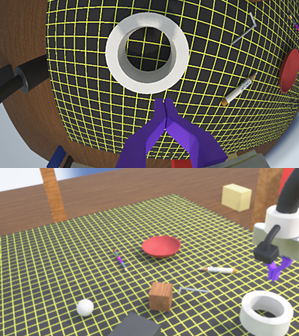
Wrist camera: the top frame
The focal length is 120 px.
the marker seen at (237,90) observed depth (mm): 204
lateral gap from the fingertips to the bowl seen at (281,70) (mm): right by 333
closer to gripper tips (the hex key seen at (246,31), the roll of tape seen at (139,76)): roll of tape
the bowl seen at (281,70) forward separation from the jaw tips along the gripper's pointing direction (mm): 65
sideways alignment to the marker seen at (237,90) (mm): right by 178
